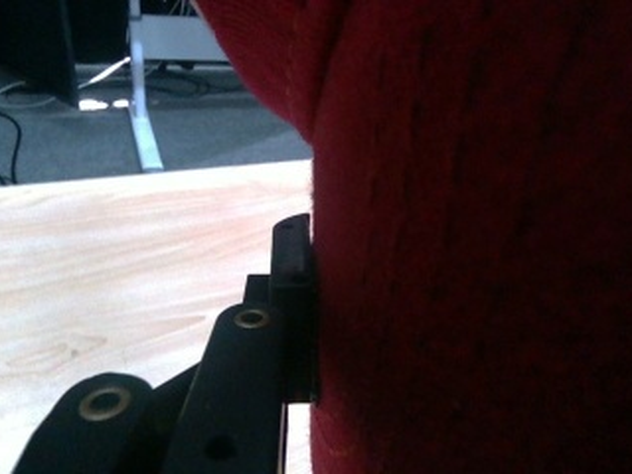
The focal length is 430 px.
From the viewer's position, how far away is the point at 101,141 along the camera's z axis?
4.899 feet

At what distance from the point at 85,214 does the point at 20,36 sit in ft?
4.72

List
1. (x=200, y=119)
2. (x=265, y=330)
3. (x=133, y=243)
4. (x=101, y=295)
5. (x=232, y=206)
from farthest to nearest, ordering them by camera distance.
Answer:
(x=200, y=119), (x=232, y=206), (x=133, y=243), (x=101, y=295), (x=265, y=330)

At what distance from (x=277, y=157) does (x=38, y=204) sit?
1321mm

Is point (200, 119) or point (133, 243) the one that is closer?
point (133, 243)

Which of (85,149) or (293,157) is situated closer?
(85,149)

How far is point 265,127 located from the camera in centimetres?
182.2

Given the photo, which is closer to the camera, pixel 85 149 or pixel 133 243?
pixel 133 243

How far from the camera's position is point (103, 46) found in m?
1.76

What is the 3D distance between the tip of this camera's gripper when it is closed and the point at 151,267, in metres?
0.27

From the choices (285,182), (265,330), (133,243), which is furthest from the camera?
(285,182)

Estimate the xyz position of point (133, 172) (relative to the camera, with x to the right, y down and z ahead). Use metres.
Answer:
(-0.613, -0.215, 1.398)

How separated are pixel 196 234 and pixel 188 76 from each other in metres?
1.89

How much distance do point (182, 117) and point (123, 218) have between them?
1473 mm

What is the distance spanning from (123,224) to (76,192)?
0.215ft

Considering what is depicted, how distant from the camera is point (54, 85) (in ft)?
4.65

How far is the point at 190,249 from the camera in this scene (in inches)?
14.70

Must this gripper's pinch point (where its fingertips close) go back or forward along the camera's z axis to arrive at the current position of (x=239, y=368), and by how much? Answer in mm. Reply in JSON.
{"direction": "back", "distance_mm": 50}

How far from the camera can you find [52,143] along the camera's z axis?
4.673ft

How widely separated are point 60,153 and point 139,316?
53.25 inches

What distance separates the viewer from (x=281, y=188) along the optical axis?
1.548ft

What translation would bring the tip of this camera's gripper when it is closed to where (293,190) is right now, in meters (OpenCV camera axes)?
(-0.027, -0.059, 0.360)

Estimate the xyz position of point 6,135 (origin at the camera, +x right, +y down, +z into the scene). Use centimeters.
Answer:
(-106.5, -35.1, 139.8)

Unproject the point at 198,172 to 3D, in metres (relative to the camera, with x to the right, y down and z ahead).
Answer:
(-0.129, -0.070, 0.461)

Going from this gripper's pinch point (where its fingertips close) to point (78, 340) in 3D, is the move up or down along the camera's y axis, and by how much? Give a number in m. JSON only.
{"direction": "down", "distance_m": 0.065}

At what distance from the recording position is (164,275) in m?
0.35

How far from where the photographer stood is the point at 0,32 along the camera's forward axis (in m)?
1.44
